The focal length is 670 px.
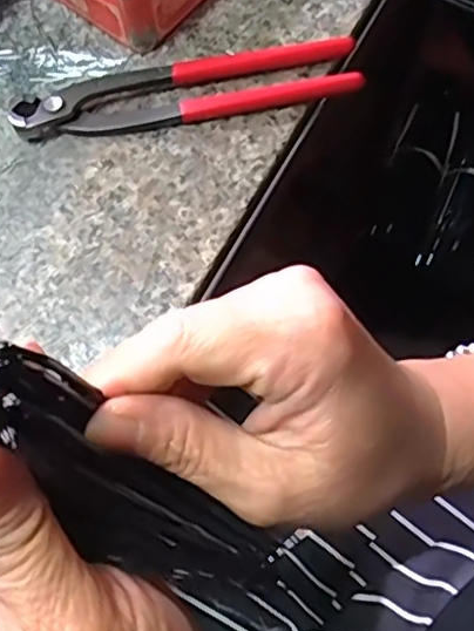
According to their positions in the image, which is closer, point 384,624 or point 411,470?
point 411,470

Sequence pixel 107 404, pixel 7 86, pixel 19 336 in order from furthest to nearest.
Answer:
1. pixel 7 86
2. pixel 19 336
3. pixel 107 404

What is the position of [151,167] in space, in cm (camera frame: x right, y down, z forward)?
(-4.7, -8.2, 36.6)

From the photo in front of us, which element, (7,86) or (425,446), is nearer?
(425,446)

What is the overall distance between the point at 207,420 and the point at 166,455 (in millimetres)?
15

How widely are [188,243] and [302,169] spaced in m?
0.638

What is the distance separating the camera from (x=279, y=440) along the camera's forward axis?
0.193 metres

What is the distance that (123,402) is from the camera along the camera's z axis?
0.590ft

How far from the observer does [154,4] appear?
1.180 ft

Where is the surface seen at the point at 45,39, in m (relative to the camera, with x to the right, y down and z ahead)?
(-0.117, -0.167, 0.393)

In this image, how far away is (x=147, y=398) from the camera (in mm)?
183

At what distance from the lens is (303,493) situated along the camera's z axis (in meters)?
0.189

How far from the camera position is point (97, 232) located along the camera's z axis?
35.6 centimetres

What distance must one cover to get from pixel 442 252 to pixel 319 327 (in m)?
0.816

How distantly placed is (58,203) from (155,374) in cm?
21.4

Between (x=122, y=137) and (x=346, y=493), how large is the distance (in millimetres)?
253

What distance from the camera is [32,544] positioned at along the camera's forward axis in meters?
0.151

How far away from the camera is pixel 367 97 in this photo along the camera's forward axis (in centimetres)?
95.7

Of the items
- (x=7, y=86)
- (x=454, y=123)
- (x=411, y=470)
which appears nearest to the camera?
(x=411, y=470)

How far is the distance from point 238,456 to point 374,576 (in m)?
0.285

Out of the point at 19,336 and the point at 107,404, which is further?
the point at 19,336

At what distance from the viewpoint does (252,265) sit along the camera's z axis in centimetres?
97.0

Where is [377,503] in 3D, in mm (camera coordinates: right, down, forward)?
(40, 54, 198)
